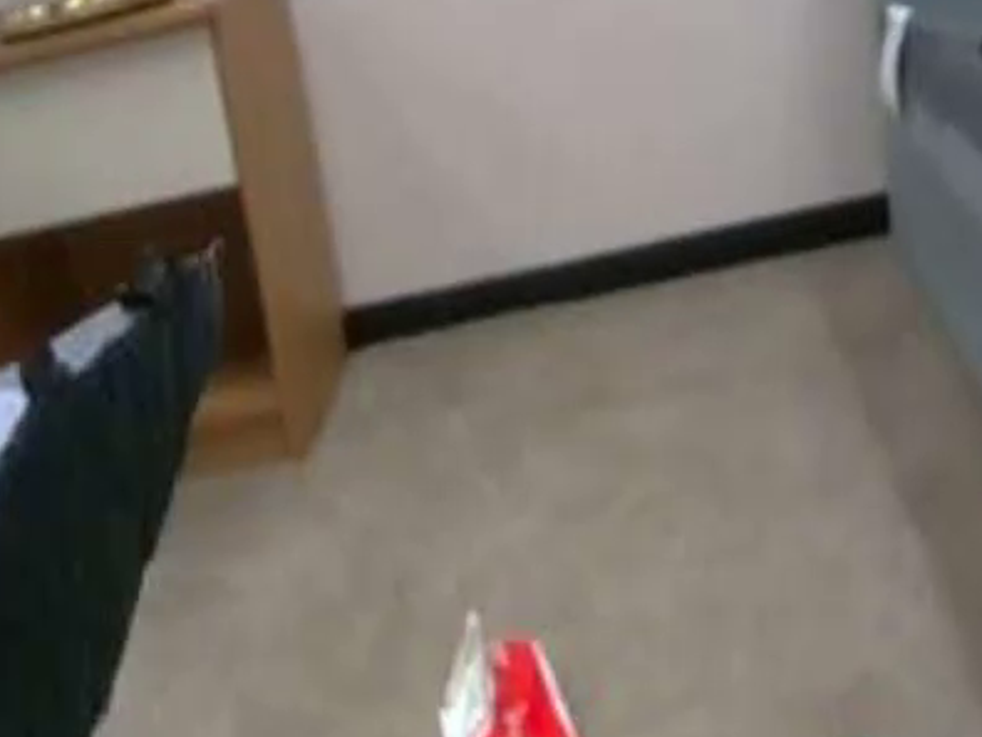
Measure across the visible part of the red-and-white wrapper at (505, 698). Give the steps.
Physical size ≈ 9.9 cm
Edges: (445, 698), (561, 698)
Size in the image = 561 - 445 = 116 px
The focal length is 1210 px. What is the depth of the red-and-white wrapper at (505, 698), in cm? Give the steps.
Depth = focal length * physical size / size in the image = 1210 * 9.9 / 116 = 103.3 cm
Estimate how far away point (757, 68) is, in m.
1.744
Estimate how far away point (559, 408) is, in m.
1.492
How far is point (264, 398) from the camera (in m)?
1.519
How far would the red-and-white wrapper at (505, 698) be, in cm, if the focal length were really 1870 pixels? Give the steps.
Depth = focal length * physical size / size in the image = 1870 * 9.9 / 116 = 159.6 cm
